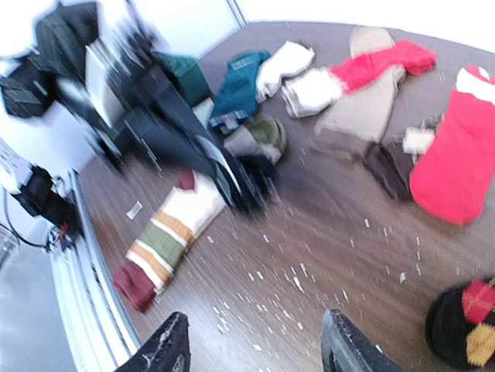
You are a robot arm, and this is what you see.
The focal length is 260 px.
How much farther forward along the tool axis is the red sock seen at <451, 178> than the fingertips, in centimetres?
13.3 centimeters
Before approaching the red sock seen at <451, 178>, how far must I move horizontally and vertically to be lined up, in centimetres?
19.9 centimeters to the right / 0.8 centimeters up
